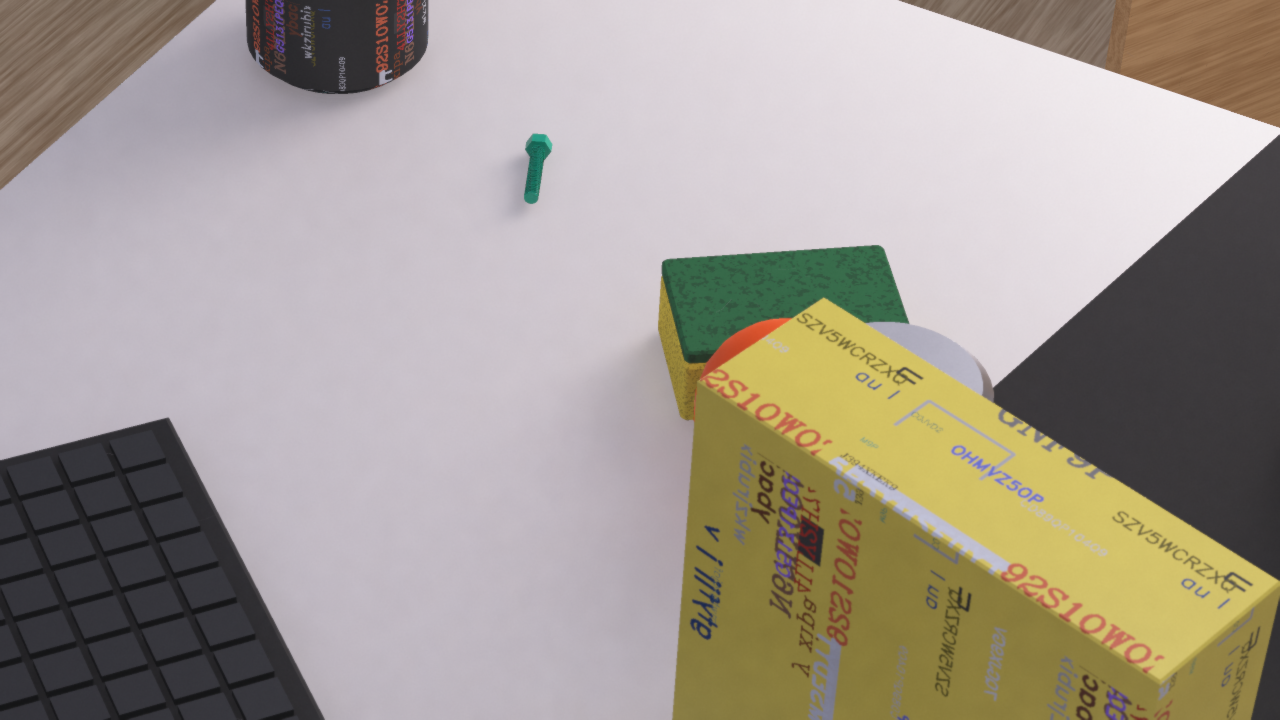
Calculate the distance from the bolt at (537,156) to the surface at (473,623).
~0.26 meters
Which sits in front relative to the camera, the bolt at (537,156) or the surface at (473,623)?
the surface at (473,623)
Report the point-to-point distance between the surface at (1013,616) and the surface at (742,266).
~0.39 meters
